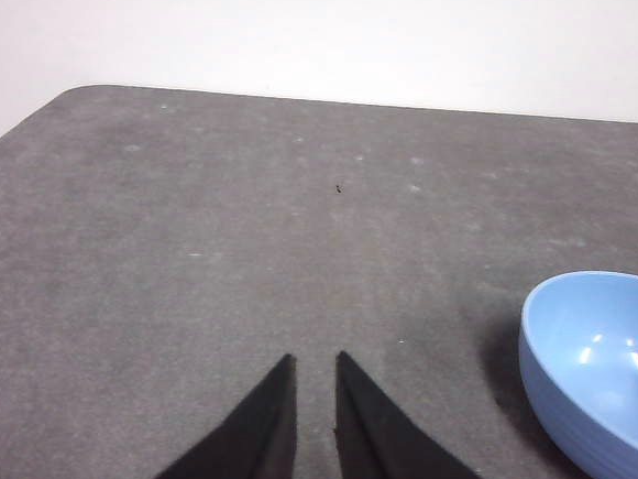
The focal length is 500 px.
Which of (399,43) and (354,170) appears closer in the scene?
(354,170)

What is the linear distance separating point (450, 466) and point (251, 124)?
56.8 centimetres

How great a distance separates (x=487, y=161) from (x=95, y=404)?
47.2cm

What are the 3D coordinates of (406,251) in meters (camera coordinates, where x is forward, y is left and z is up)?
(0.393, -0.069, -0.010)

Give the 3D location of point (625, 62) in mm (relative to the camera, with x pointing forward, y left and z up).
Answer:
(703, -426, 247)

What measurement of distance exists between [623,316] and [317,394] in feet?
0.597

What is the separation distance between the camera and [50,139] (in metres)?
0.517

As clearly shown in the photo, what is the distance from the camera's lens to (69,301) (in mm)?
310

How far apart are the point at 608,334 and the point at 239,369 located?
213mm

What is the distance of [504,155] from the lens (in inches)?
23.19

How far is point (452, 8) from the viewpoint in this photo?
65.7 centimetres

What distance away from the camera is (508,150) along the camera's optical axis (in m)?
0.604

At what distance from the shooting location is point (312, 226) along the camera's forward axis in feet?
1.359

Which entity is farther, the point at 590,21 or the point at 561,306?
the point at 590,21

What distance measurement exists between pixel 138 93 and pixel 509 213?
49.4 centimetres

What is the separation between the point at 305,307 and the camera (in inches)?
12.74

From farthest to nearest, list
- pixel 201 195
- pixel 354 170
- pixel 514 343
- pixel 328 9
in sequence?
pixel 328 9, pixel 354 170, pixel 201 195, pixel 514 343

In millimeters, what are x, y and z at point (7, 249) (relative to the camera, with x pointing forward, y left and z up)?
(350, 218, -7)

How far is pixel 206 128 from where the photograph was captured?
583mm

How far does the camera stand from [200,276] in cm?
34.2

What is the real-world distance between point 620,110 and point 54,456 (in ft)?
2.675

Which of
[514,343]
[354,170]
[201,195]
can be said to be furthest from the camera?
[354,170]

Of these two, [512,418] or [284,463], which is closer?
[284,463]
